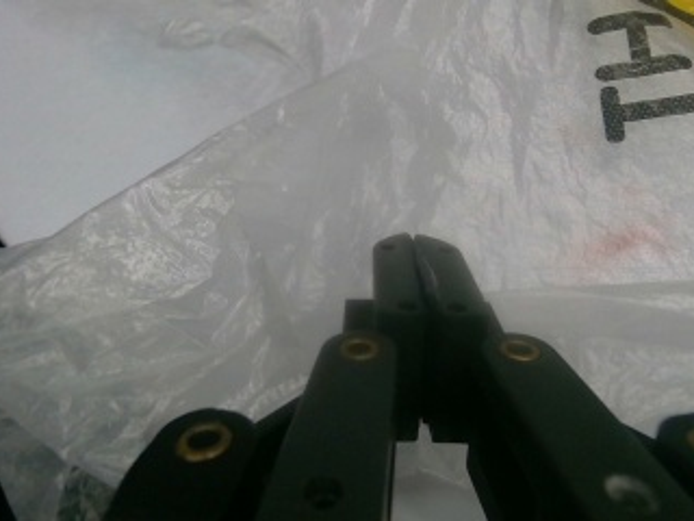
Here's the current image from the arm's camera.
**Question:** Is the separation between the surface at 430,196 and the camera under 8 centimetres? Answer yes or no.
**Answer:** No

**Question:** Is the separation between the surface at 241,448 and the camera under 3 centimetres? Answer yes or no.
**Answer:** No

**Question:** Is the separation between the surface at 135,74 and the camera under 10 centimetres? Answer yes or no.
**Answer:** No

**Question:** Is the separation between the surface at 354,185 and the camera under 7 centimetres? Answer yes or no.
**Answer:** No

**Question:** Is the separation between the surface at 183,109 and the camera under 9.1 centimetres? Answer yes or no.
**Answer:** No

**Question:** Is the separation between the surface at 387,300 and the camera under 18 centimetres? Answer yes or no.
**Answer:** Yes

